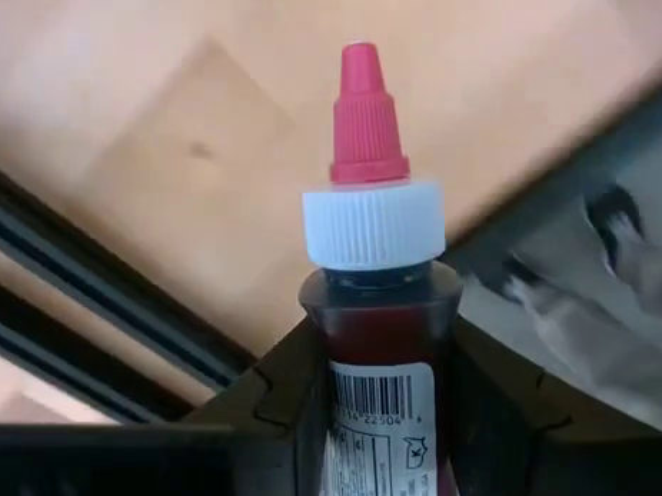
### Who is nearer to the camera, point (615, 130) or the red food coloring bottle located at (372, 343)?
The red food coloring bottle located at (372, 343), I think.

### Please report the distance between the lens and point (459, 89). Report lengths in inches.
I'd estimate 7.7 in.

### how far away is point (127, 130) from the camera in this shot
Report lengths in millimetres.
194 mm, roughly.

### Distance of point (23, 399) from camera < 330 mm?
Yes

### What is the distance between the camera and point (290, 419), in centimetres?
About 5.9 cm from the camera.

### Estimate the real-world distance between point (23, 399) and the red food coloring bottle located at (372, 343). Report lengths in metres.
I'd say 0.268 m.

